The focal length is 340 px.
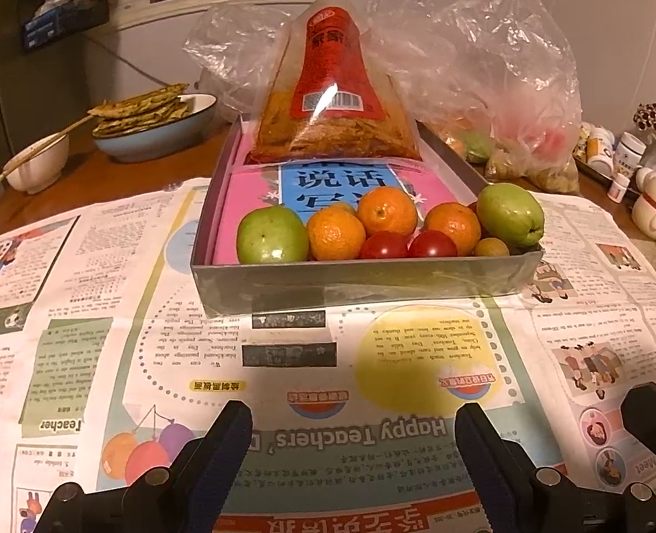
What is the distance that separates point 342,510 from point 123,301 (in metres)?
0.189

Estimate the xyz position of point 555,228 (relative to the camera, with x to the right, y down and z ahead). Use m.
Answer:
(0.244, -0.050, 0.313)

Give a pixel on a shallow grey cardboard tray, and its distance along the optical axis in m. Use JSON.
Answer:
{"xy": [364, 275], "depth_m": 0.190}

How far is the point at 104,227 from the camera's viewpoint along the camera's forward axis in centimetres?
27.6

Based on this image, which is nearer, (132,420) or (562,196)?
(132,420)

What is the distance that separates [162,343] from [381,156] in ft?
0.888

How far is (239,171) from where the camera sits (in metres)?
0.325

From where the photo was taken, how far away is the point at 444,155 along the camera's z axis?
0.347 meters

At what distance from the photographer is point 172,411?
0.495 feet

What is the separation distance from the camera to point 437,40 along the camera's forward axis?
31.6cm

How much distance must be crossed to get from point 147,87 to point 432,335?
4.552 feet

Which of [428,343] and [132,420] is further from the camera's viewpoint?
[428,343]

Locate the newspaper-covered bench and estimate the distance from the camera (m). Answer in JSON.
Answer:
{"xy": [86, 325], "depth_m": 0.189}

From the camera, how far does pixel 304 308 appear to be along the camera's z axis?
0.206 meters

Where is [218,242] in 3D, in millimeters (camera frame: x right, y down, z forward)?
(-79, -19, 240)

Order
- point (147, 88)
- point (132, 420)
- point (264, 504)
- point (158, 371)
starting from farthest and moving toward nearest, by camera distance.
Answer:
point (147, 88) → point (158, 371) → point (132, 420) → point (264, 504)

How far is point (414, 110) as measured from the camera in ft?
1.231

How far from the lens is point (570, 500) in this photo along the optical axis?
1.93 inches

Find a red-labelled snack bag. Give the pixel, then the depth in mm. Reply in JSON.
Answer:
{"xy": [333, 97], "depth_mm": 317}

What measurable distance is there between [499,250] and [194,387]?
201 millimetres
